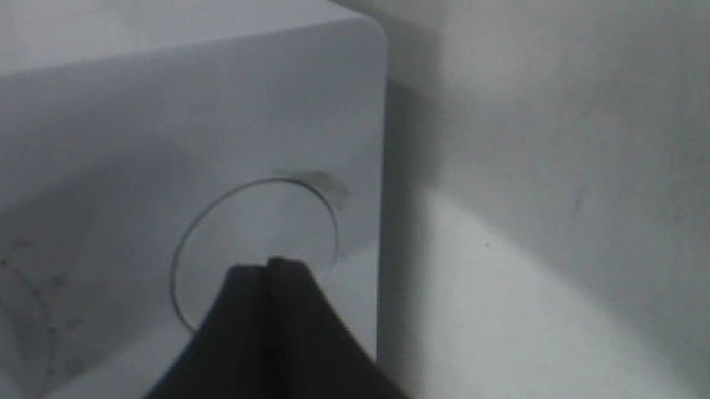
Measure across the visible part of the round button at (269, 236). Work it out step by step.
Actual size ≈ 3.3 cm
Edge pixels: (172, 276), (330, 211)
Size in the image = √((330 - 172)² + (276 - 211)²) = 171 px
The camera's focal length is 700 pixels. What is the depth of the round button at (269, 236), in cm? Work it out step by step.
Depth = focal length · actual size / size in the image = 700 · 3.3 / 171 = 13.5 cm
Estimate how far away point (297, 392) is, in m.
0.078
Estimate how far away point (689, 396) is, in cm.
10.2
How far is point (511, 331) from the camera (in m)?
0.137
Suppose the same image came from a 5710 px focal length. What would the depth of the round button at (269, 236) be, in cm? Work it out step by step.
Depth = focal length · actual size / size in the image = 5710 · 3.3 / 171 = 110.2 cm
